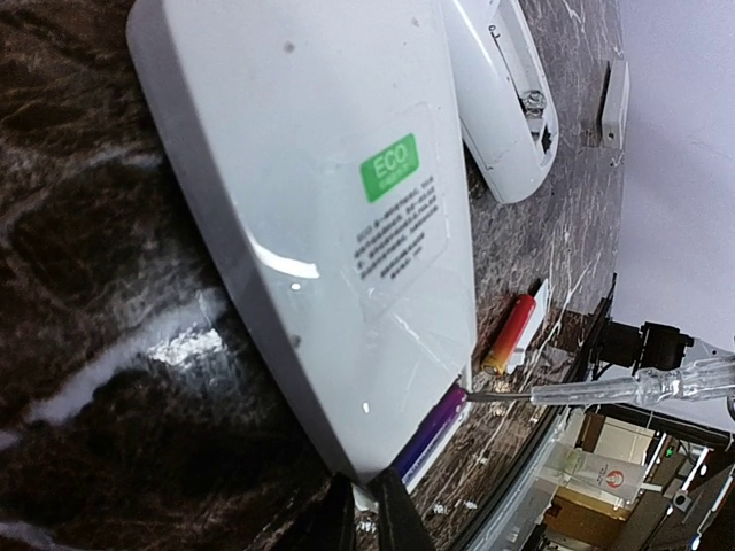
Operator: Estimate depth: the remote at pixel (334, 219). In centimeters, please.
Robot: about 5.5 cm
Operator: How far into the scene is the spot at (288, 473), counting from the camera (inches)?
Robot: about 3.4 in
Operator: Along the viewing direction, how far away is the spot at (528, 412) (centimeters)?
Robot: about 26.5 cm
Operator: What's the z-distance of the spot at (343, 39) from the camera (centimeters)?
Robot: about 4.8 cm
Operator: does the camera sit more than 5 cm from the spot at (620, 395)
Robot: yes
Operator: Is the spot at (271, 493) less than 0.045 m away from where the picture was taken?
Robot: no
